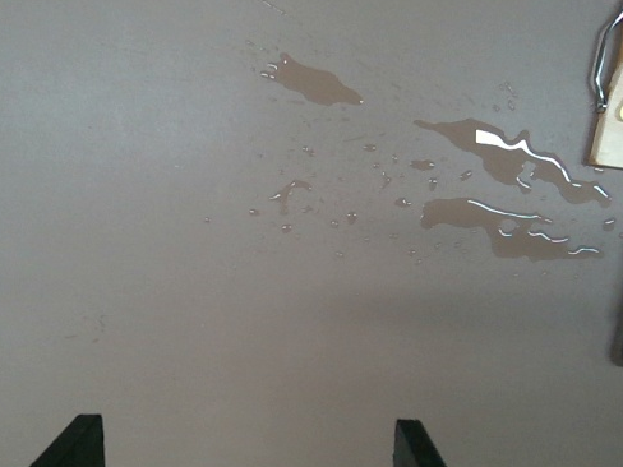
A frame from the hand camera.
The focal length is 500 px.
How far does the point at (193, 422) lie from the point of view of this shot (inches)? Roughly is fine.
25 inches
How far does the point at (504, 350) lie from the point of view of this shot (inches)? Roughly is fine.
25 inches
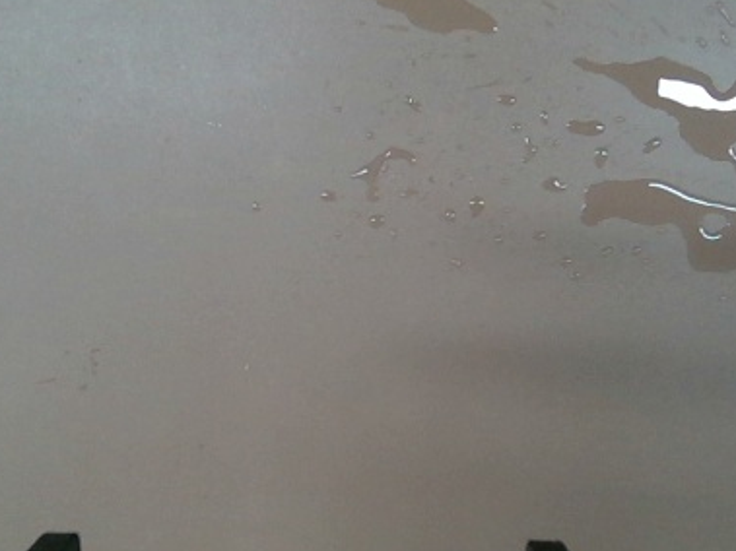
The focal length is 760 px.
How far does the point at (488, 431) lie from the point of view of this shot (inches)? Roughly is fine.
25 inches
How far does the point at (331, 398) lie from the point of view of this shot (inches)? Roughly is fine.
25 inches
